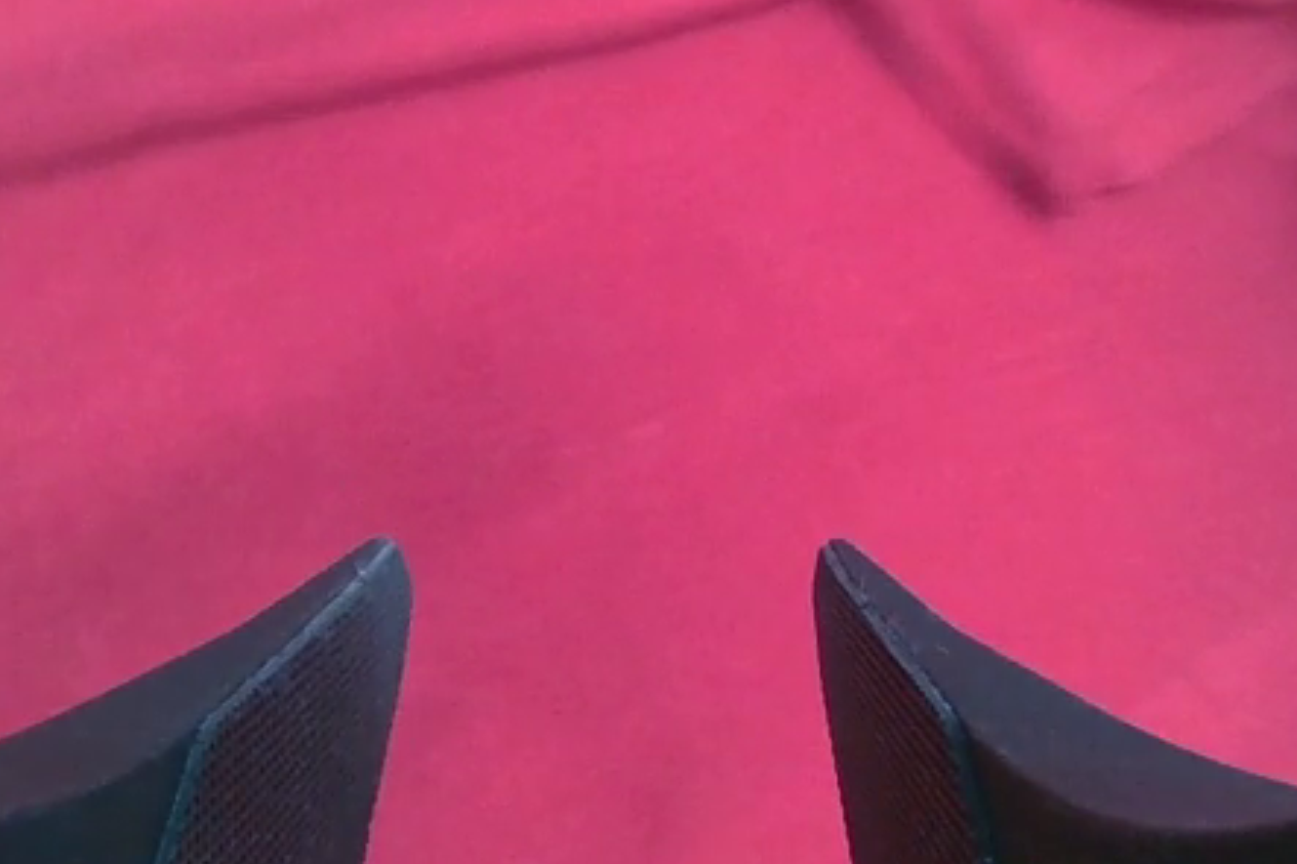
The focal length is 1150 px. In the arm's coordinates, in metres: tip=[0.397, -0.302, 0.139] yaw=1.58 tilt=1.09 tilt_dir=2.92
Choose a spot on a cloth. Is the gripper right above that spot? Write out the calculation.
Cloth: pixel (616, 153)
Spot straight below the gripper: (418, 587)
Gap right in the picture ~ 0.044 m
Gap up in the picture ~ 0.105 m
Picture right, in the arm's axes = (cos(yaw), sin(yaw)) = (cos(1.58), sin(1.58)) = (-0.009, 1.000)
Picture up, in the arm's axes = (-sin(yaw), cos(yaw)) = (-1.000, -0.009)
Move = gap right * picture right + gap up * picture up = 0.044 * (-0.009, 1.000) + 0.105 * (-1.000, -0.009) = (-0.105, 0.043) m
New position = tip + move = (0.397, -0.302) + (-0.105, 0.043) = (0.292, -0.259) m
Length of the move = sqrt((-0.105)**2 + 0.043**2) = 0.113 m
Lined up (within 0.02 m)? 0.113 >= 0.02, so no
